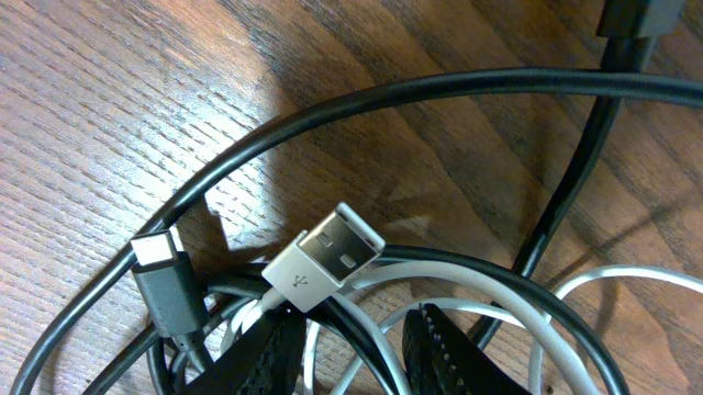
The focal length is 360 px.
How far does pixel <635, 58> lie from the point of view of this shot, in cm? 7.1
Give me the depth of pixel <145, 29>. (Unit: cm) 7.4
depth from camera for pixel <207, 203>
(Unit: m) 0.091
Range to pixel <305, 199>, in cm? 9.1
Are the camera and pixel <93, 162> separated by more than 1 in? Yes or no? Yes.
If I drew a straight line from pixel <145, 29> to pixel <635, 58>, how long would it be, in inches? 4.0
